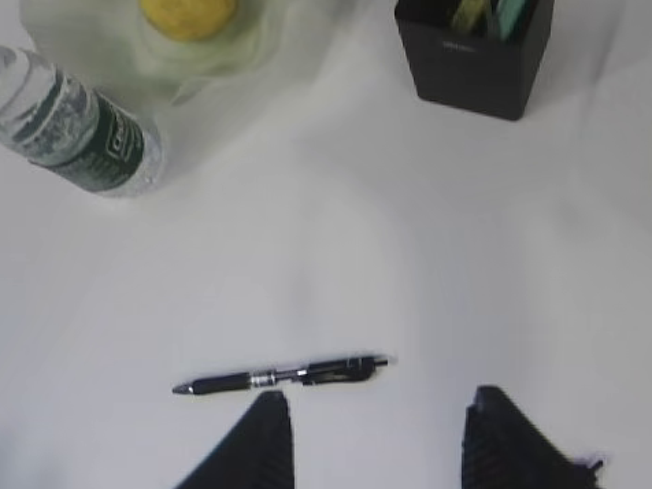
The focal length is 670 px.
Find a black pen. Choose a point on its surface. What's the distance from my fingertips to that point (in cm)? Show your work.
Where the fingertips would meet: at (372, 408), depth ≈ 12.1 cm
Black pen: at (354, 369), depth ≈ 43.2 cm
Forward = object depth - fingertip depth = 43.2 - 12.1 = 31.1 cm
Right of the fingertips ≈ -1.5 cm
Down from the fingertips ≈ 4.0 cm
Total distance = sqrt(forward^2 + right^2 + down^2) = sqrt(31.1^2 + (-1.5)^2 + 4.0^2) = 31.4 cm
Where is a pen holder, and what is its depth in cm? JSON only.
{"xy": [473, 73], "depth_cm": 40.2}
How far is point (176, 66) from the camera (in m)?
0.509
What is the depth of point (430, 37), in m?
0.376
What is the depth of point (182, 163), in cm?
49.5
